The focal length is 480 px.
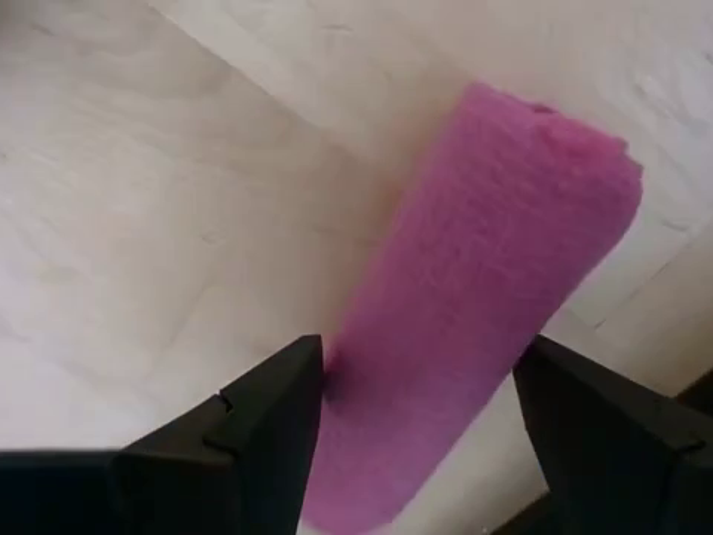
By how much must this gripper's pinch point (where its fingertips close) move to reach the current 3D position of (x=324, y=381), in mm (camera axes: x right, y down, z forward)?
(-21, 7, 1)

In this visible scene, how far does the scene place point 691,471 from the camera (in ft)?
0.174

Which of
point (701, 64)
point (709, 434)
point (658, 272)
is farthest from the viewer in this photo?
point (658, 272)

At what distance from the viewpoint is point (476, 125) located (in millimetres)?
83

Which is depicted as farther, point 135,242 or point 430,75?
point 135,242

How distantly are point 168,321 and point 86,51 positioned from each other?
7.5cm

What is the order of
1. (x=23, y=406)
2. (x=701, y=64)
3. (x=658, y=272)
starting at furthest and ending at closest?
(x=23, y=406), (x=658, y=272), (x=701, y=64)

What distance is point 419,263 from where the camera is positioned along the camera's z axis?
0.303 feet

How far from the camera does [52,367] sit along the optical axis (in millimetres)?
161

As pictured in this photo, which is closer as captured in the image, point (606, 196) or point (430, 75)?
point (606, 196)

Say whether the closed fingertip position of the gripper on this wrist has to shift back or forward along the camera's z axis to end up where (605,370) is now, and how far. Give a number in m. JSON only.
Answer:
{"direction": "back", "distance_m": 0.027}

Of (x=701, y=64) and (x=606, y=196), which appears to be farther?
(x=701, y=64)

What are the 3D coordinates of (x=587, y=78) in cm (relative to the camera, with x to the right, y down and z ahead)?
(4.9, -4.0, 10.0)

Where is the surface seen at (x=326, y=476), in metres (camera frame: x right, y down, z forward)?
(-0.007, 0.051, 0.116)

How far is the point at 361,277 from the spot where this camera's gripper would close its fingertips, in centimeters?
3.0

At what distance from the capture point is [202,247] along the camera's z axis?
0.132m

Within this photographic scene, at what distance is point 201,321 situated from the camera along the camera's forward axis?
0.472 ft

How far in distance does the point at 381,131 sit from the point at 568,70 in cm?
4.2

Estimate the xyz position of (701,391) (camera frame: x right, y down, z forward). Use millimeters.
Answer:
(96, 35, 129)

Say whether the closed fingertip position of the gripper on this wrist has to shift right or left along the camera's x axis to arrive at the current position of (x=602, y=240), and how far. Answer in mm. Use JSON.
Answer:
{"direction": "right", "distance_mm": 28}

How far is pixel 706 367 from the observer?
131mm

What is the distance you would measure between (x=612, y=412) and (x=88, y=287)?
139 millimetres

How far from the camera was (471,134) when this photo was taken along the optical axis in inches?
3.29

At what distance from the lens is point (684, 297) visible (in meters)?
0.122

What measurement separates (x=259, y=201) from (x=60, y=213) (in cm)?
5.7

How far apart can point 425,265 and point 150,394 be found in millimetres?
116

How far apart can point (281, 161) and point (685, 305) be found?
0.111 meters
